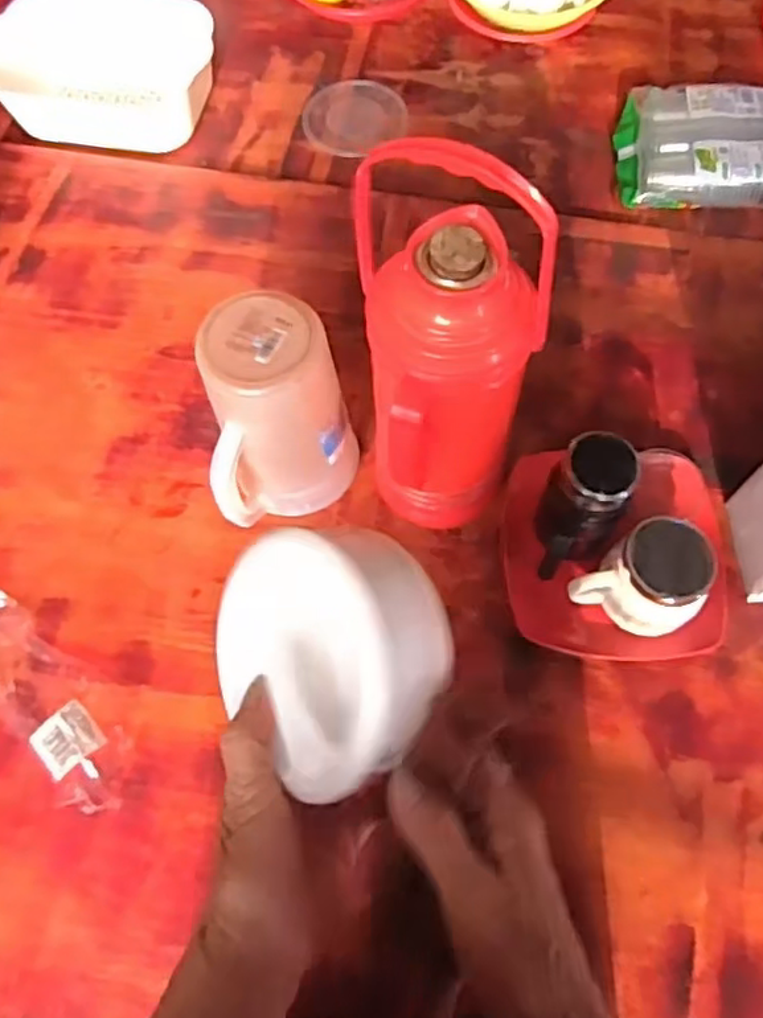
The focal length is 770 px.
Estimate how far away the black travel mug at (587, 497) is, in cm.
70.4
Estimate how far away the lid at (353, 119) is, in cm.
109.1
